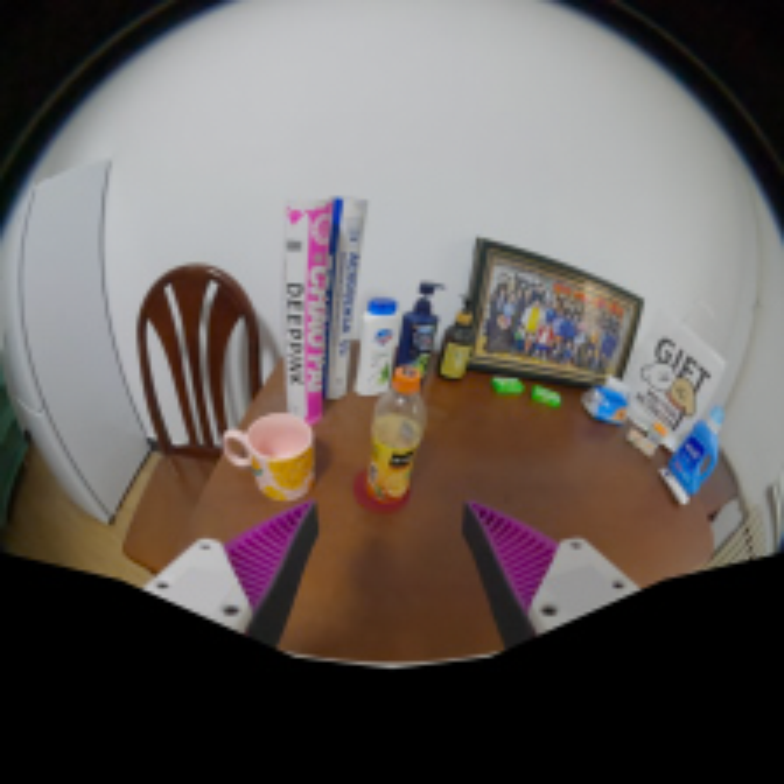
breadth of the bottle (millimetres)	57
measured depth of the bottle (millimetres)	342
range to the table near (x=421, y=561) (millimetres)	368
